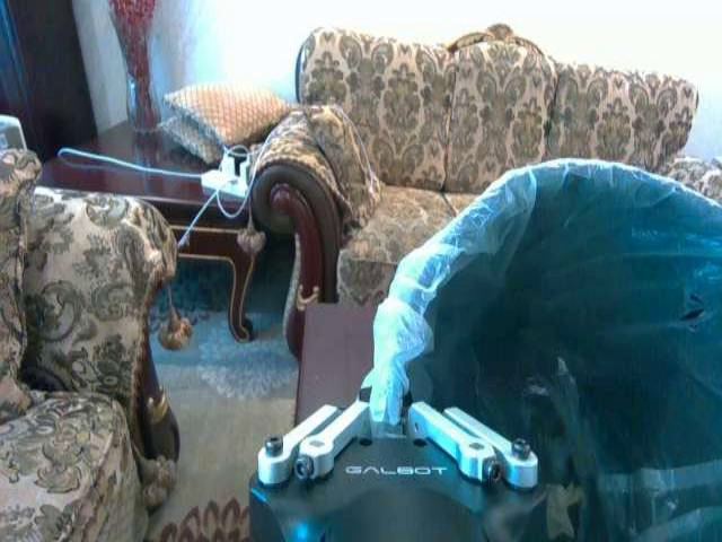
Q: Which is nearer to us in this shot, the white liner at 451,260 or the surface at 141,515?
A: the white liner at 451,260
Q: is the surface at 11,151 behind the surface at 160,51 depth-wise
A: no
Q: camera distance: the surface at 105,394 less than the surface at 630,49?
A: yes
